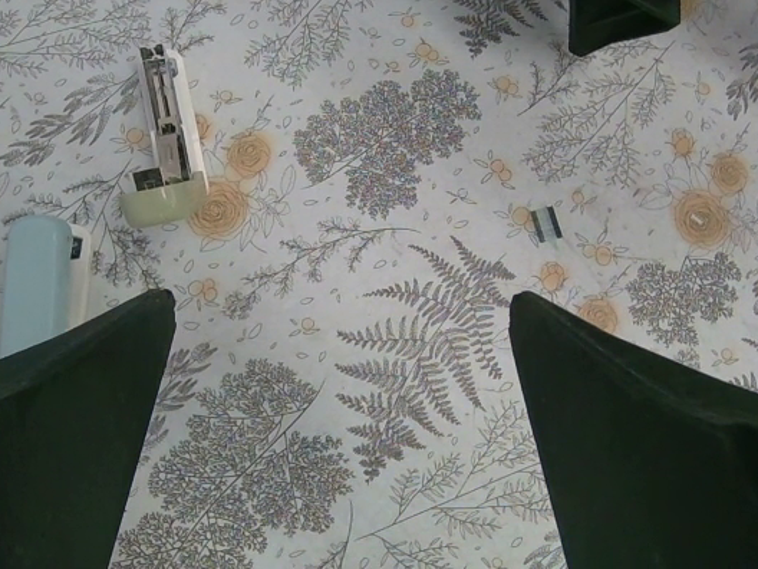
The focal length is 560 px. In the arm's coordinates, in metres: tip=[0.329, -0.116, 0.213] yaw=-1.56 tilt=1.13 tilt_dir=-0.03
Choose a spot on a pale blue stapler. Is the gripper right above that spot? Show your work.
Pale blue stapler: at (48, 266)
Spot straight below the gripper: (315, 343)
Offset right in the image ≈ -0.154 m
Offset up in the image ≈ 0.041 m
Image right, in the arm's axes = (cos(yaw), sin(yaw)) = (cos(-1.56), sin(-1.56)) = (0.011, -1.000)
Image up, in the arm's axes = (-sin(yaw), cos(yaw)) = (1.000, 0.011)
Move = offset right × image right + offset up × image up = -0.154 × (0.011, -1.000) + 0.041 × (1.000, 0.011) = (0.039, 0.154) m
New position = tip + move = (0.329, -0.116) + (0.039, 0.154) = (0.368, 0.038) m
Length of the move = √(0.039² + 0.154²) = 0.159 m
Lined up (within 0.02 m)? 0.159 ≥ 0.02, so no
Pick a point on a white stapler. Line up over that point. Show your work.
White stapler: at (168, 194)
Spot straight below the gripper: (315, 343)
Offset right in the image ≈ -0.079 m
Offset up in the image ≈ 0.072 m
Image right, in the arm's axes = (cos(yaw), sin(yaw)) = (cos(-1.56), sin(-1.56)) = (0.011, -1.000)
Image up, in the arm's axes = (-sin(yaw), cos(yaw)) = (1.000, 0.011)
Move = offset right × image right + offset up × image up = -0.079 × (0.011, -1.000) + 0.072 × (1.000, 0.011) = (0.071, 0.080) m
New position = tip + move = (0.329, -0.116) + (0.071, 0.080) = (0.400, -0.036) m
Length of the move = √(0.071² + 0.080²) = 0.107 m
Lined up before moving (within 0.02 m)? 0.107 ≥ 0.02, so no
